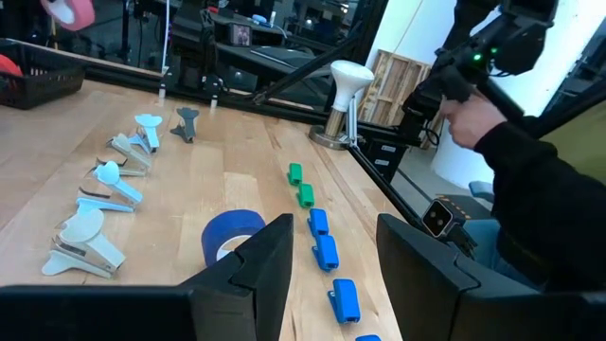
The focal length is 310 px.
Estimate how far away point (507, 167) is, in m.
0.372
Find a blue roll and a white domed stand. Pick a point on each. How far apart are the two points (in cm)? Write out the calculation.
Blue roll: pixel (239, 223), depth ≈ 24.9 cm
White domed stand: pixel (352, 75), depth ≈ 62.8 cm
Gap across the image ≈ 28.5 cm
Depth gap = 62.8 − 24.9 = 37.9 cm
Distance = √(gap across the image² + depth gap²) = √(28.5² + 37.9²) = 47.4 cm
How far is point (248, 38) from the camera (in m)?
1.308
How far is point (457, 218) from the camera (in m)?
0.438
